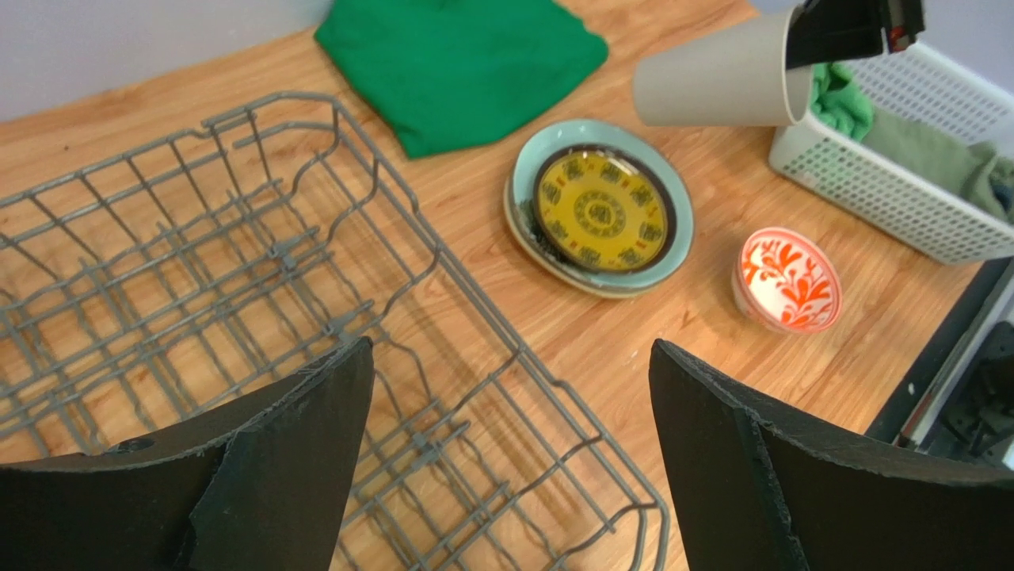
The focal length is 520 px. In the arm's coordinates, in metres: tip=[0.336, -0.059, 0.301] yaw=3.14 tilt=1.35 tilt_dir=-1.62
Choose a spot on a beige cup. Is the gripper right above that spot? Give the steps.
Beige cup: at (716, 82)
Spot straight below the gripper: (438, 477)
Gap right in the picture ~ 0.184 m
Gap up in the picture ~ 0.279 m
Picture right, in the arm's axes = (cos(yaw), sin(yaw)) = (cos(3.14), sin(3.14)) = (-1.000, 0.002)
Picture up, in the arm's axes = (-sin(yaw), cos(yaw)) = (-0.002, -1.000)
Move = gap right * picture right + gap up * picture up = 0.184 * (-1.000, 0.002) + 0.279 * (-0.002, -1.000) = (-0.185, -0.279) m
Goal = tip + move = (0.336, -0.059) + (-0.185, -0.279) = (0.151, -0.338) m
Distance to move = sqrt((-0.185)**2 + (-0.279)**2) = 0.335 m
Lined up (within 0.02 m)? 0.335 >= 0.02, so no
